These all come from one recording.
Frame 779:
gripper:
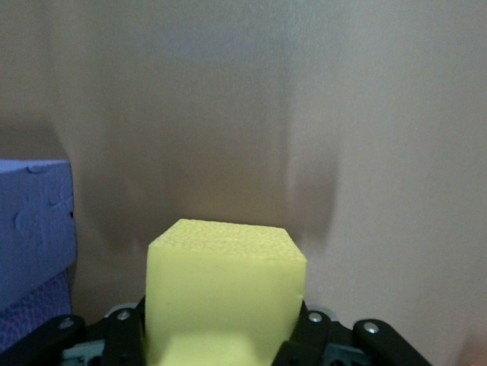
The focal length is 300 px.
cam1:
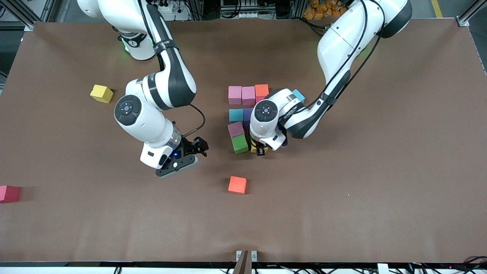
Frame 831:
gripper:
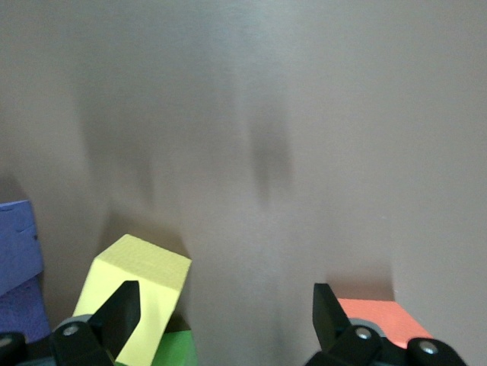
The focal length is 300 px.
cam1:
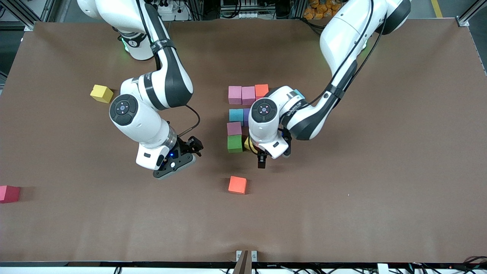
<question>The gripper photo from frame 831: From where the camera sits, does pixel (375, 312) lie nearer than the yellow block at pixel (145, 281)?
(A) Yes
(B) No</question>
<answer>(B) No</answer>
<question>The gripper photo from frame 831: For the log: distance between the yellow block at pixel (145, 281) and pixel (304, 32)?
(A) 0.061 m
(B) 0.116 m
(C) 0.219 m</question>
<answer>(C) 0.219 m</answer>
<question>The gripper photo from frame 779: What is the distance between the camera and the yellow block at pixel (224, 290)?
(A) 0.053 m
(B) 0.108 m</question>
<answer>(B) 0.108 m</answer>
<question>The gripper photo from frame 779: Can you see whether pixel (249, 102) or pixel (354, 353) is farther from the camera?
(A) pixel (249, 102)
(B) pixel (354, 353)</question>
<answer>(A) pixel (249, 102)</answer>
